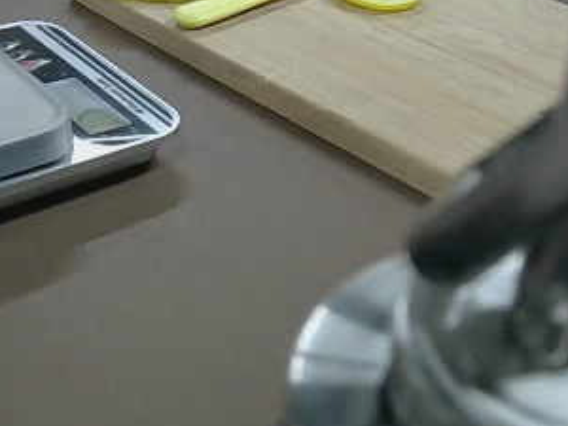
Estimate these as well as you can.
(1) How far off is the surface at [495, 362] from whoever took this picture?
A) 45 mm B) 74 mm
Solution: B
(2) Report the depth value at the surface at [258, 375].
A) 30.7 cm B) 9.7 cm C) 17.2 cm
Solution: A
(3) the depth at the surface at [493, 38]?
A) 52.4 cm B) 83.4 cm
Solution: A
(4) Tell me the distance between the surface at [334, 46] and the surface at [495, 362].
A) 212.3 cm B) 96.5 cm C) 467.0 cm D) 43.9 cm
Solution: D
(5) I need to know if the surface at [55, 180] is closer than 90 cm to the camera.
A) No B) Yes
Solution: B
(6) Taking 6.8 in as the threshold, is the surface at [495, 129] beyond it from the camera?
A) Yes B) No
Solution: A
